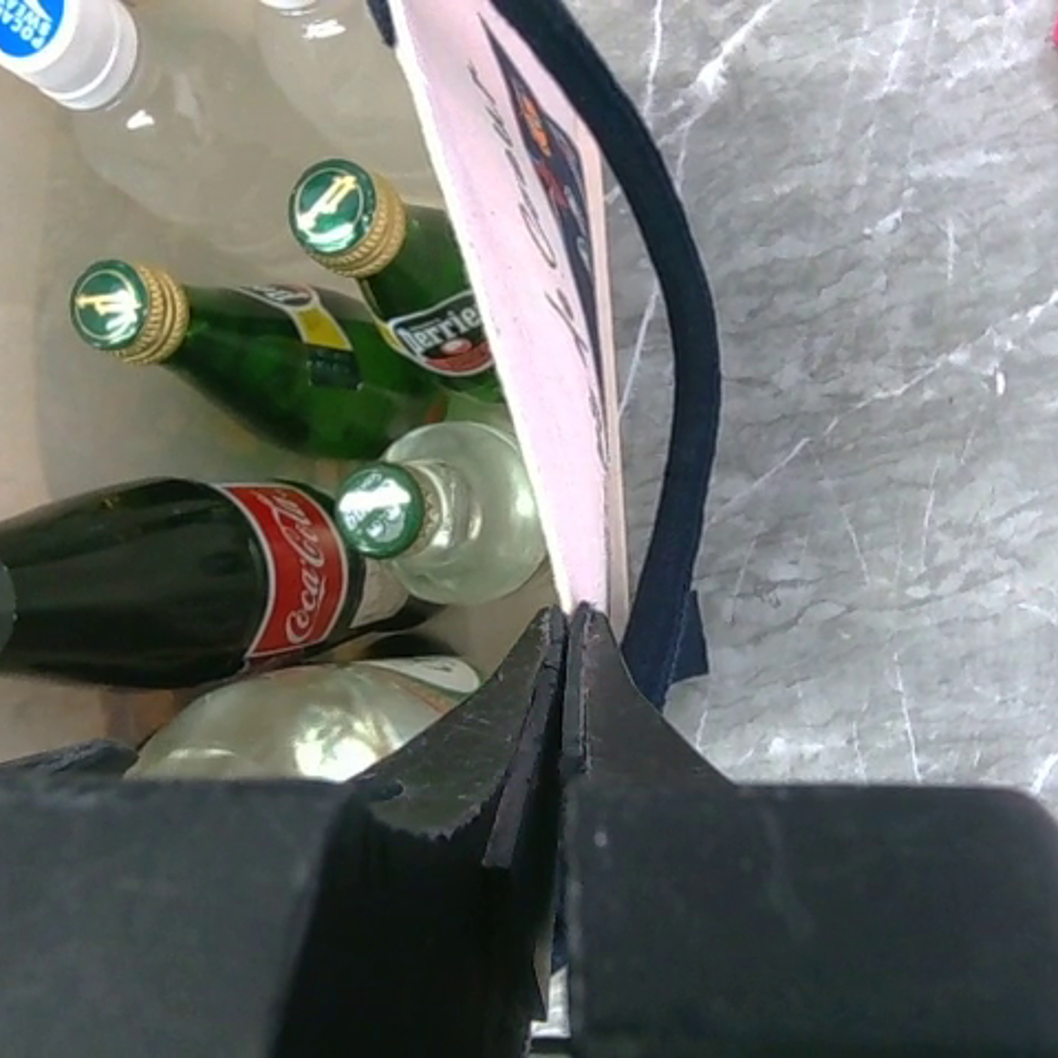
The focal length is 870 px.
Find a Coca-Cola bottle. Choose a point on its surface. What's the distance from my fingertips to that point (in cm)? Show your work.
Where the fingertips would meet: at (572, 630), depth: about 14.9 cm
Coca-Cola bottle: at (166, 583), depth: about 22.0 cm
Forward = object depth - fingertip depth = 22.0 - 14.9 = 7.1 cm
Right of the fingertips: about -10.7 cm
Down from the fingertips: about -0.3 cm
Straight-line distance = sqrt(forward^2 + right^2 + down^2) = sqrt(7.1^2 + (-10.7)^2 + (-0.3)^2) = 12.8 cm
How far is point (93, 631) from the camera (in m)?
0.20
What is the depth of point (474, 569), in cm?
27.9
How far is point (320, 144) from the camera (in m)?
0.28
